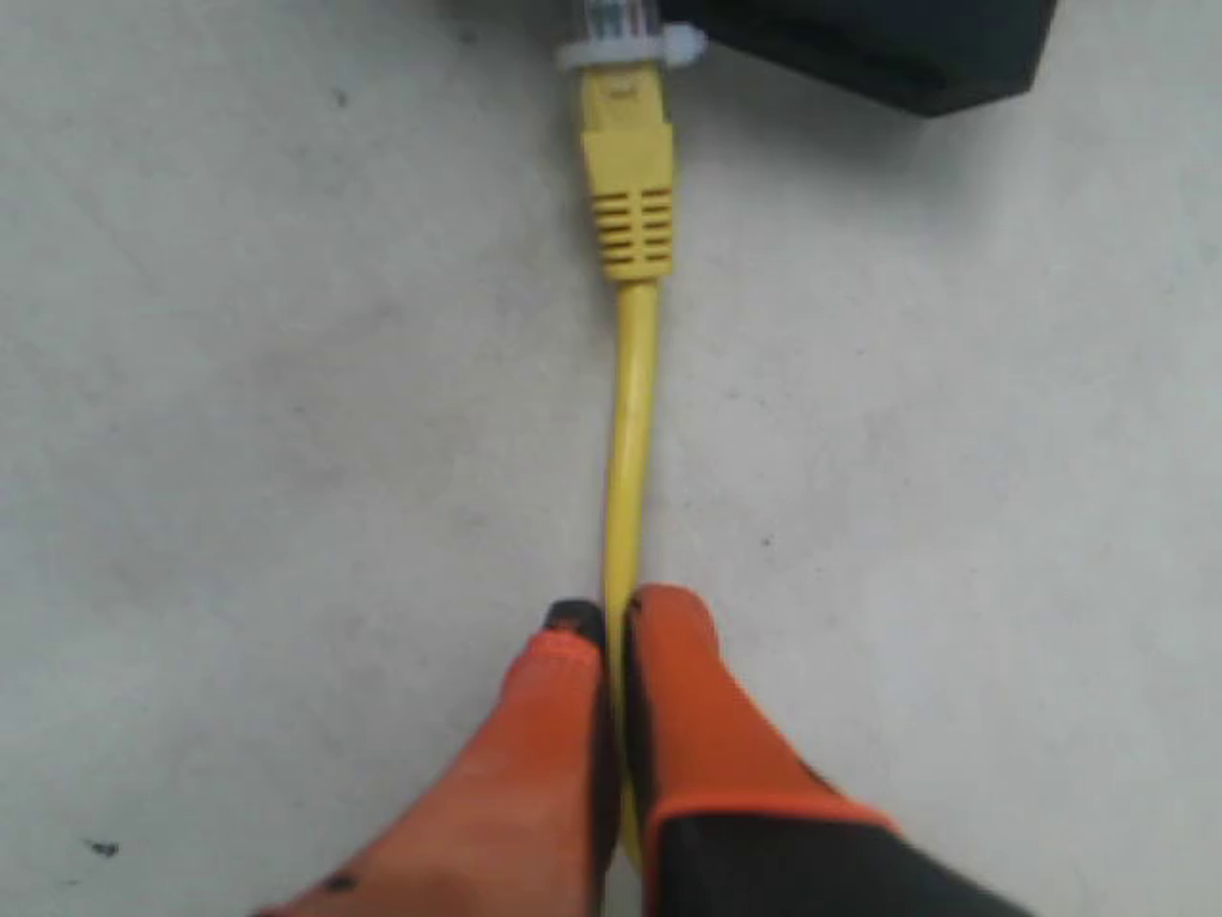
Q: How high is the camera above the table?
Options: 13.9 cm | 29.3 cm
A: 13.9 cm
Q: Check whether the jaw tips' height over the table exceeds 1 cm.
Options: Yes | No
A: Yes
